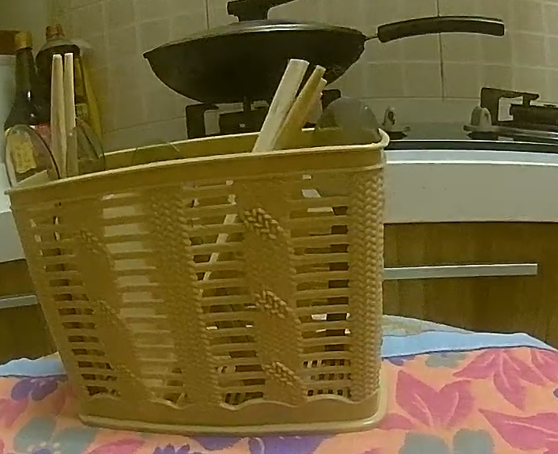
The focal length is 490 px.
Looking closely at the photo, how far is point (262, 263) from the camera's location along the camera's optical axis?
0.212m

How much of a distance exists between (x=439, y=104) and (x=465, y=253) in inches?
24.47

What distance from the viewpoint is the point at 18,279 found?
0.456 m

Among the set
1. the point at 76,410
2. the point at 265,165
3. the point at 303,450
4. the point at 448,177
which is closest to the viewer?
the point at 265,165

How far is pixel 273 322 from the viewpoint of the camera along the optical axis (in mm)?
221

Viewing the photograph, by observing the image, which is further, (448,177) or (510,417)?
(448,177)

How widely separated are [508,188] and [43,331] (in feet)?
1.562

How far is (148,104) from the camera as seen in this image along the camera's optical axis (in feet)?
3.266

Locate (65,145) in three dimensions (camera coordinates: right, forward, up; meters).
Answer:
(-0.101, 0.215, 0.043)

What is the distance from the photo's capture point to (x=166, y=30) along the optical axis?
0.953 metres

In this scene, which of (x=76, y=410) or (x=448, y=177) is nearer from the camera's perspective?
(x=76, y=410)

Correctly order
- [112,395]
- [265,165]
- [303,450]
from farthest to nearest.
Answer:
[112,395], [303,450], [265,165]

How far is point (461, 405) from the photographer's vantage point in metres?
0.242

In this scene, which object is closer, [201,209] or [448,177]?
[201,209]

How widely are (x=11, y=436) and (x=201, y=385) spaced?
0.141 metres

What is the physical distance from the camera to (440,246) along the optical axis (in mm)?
395

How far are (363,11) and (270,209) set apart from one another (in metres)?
0.838

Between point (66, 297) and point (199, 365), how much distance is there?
80 millimetres

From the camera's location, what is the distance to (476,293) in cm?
40.4

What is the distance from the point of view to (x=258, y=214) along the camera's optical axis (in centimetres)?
20.5

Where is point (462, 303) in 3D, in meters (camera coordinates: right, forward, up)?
(0.164, 0.408, -0.064)

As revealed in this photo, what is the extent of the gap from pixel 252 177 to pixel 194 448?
0.144 meters

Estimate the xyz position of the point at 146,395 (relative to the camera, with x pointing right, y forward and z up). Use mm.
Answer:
(-74, 246, -89)
